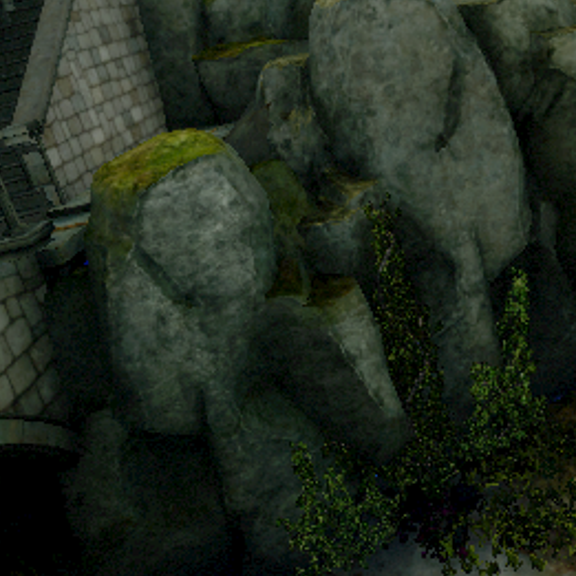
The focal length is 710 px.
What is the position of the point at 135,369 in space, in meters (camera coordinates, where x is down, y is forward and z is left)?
(1.11, 10.00, 2.05)

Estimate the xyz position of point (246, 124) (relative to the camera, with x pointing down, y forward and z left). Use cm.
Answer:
(-285, 1229, 67)

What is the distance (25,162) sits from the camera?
39.3 ft

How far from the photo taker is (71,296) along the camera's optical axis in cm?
1035

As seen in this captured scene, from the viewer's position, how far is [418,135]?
11.2 metres

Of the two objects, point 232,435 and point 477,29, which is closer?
point 232,435

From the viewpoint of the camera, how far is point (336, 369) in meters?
10.6

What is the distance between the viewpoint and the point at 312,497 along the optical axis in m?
11.0

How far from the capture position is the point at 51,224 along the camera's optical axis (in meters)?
10.6

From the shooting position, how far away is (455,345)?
39.4ft

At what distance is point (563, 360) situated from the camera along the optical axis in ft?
42.0

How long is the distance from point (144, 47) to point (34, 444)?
9912 mm

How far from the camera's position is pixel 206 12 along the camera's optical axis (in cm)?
1597

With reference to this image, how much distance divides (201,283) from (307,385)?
2.27 metres

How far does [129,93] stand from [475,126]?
24.9ft

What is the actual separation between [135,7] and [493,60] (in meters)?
8.63

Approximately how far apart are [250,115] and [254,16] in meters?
4.21

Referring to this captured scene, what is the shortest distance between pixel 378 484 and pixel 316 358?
364cm

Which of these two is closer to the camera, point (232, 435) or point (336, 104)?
point (232, 435)

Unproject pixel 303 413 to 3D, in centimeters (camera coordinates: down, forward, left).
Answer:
(195, 1111, -29)
